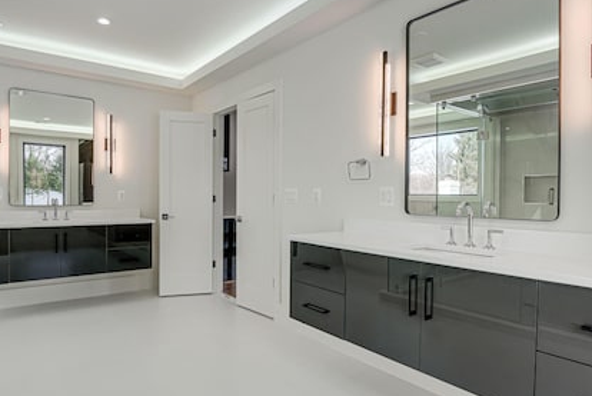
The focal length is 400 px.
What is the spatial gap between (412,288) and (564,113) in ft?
3.60

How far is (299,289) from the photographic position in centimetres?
264

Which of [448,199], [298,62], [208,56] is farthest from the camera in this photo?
[208,56]

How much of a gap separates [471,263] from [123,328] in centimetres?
298

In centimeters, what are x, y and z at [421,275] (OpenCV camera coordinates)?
(59, 37, 193)

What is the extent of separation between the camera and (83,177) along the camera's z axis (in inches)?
176

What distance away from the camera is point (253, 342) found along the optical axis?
10.6ft

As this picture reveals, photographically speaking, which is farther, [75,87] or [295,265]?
[75,87]

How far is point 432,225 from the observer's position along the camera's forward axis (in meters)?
2.50

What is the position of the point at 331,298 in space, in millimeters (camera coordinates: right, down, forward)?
(201, 592, 2385)

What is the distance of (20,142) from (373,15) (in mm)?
3740

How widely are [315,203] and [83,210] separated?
9.28ft

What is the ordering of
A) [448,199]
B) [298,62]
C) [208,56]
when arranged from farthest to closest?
[208,56]
[298,62]
[448,199]

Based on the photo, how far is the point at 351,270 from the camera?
226 centimetres

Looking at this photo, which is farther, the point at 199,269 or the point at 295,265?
the point at 199,269

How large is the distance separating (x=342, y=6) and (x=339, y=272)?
1.86 metres

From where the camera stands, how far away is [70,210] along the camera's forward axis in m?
4.39

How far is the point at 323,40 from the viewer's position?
3.32m

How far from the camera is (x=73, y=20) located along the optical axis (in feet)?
11.7

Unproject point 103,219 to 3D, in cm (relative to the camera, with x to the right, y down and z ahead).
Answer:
(-218, 24, 441)

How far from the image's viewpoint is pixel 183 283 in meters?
4.64

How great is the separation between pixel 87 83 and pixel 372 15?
3386 millimetres

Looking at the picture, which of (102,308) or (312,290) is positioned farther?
(102,308)
